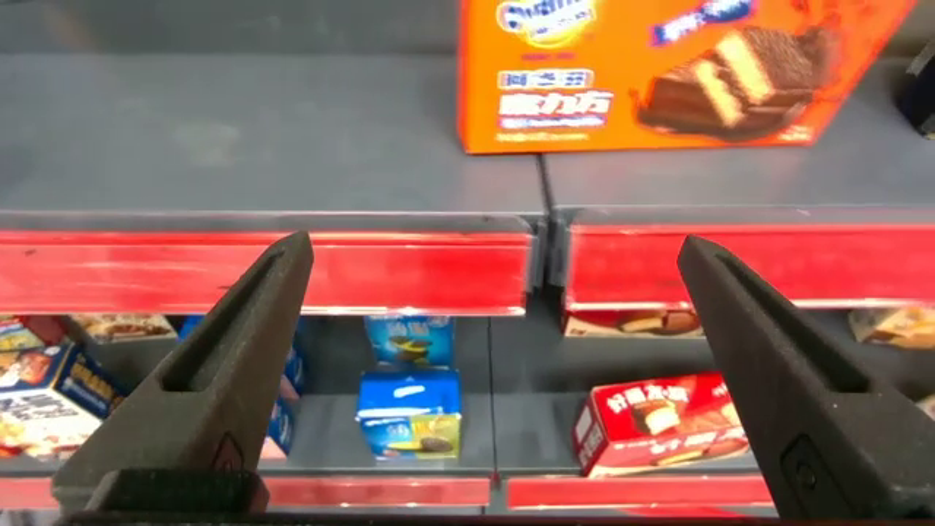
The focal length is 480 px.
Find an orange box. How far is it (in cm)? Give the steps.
Pixel: (659, 73)
Endpoints: (459, 77), (862, 77)
Size in the image = 862 - 459 = 403 px
Physical size: about 17.8 cm
Depth = focal length * physical size / size in the image = 480 * 17.8 / 403 = 21.2 cm
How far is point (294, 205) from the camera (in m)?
0.216
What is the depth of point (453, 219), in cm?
21.1
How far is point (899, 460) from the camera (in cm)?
6.5
